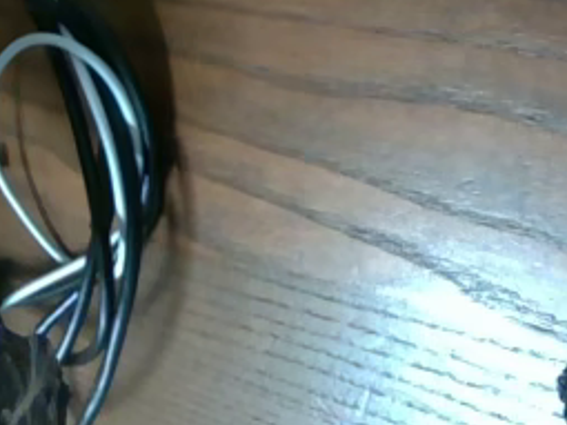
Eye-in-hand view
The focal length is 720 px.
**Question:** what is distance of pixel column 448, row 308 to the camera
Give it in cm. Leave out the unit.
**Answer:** 17.6

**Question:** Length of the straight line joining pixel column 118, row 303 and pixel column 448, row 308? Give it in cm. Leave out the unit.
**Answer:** 9.7

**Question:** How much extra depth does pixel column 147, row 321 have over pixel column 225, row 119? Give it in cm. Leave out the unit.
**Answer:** 3.7

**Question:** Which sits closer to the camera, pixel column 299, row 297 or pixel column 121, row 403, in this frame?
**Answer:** pixel column 299, row 297

